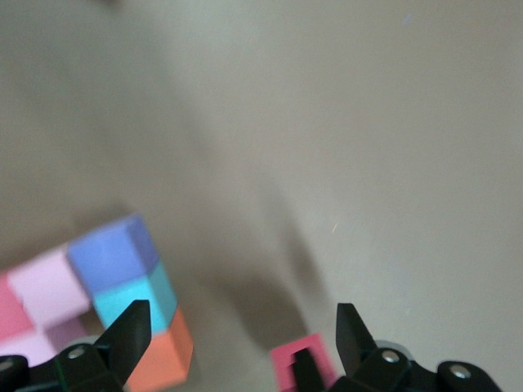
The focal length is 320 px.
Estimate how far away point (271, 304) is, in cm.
40.2
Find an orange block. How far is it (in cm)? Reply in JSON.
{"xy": [162, 367], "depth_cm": 33.9}
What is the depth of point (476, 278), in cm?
42.2
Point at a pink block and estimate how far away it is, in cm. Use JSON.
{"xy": [46, 285], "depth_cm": 31.7}
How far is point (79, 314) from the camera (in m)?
0.38
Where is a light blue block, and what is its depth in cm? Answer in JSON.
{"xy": [153, 287], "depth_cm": 33.5}
